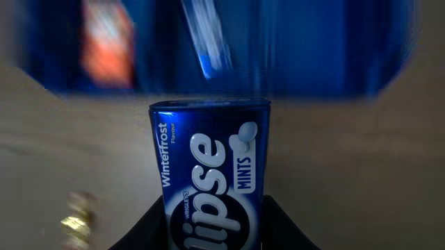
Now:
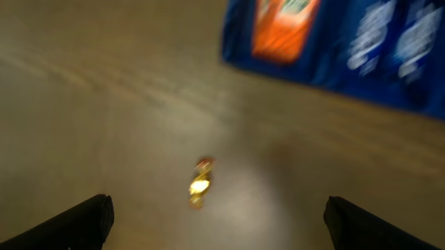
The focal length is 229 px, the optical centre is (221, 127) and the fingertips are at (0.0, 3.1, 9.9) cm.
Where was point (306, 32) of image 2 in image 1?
[131, 53]
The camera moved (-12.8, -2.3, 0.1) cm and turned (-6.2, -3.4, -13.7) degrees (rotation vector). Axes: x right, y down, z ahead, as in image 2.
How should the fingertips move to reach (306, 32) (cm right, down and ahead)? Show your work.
Match in image 1: (131, 53)
Lens distortion: small
Without the rotation = (131, 53) rotated by (6.2, 3.4, 13.7) degrees = (166, 8)
Disparity in x = 166 - 306 = -140 px
Pixels from centre = 166 - 221 = -55 px
Depth = (focal length * move right - pixels from centre * move ahead) / disparity = (229 * (-12.8) - (-55) * 0.1) / (-140) = (-2931.2 - (-5.5)) / (-140) = -2925.7 / (-140) = 20.9 cm
Right of the camera = (x - centre x) * depth / focal length = (306 - 221) * 20.9 / 229 = 7.8 cm
Down from the camera = (y - centre y) * depth / focal length = (32 - 127) * 20.9 / 229 = -8.7 cm
From the fingertips = (right, down, depth) - fingertips = (7.8, -8.7, 20.9) - (0.0, 3.1, 9.9) = (7.8, -11.8, 11.0) cm
Between the fingers? no
